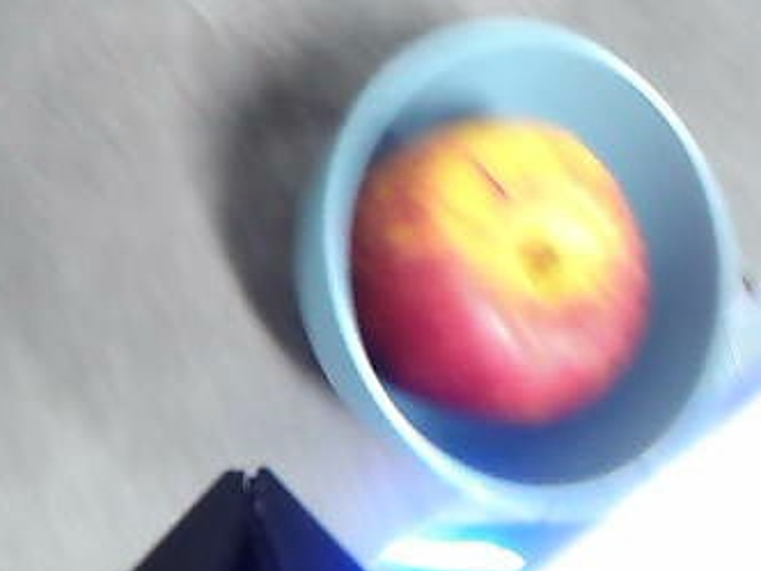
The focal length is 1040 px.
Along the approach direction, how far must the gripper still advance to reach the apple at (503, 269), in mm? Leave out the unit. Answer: 120
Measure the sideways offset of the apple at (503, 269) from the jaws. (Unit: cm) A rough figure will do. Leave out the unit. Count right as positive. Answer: 6
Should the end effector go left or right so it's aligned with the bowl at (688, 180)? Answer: right
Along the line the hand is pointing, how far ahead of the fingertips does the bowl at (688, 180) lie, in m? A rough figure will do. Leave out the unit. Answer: 0.17
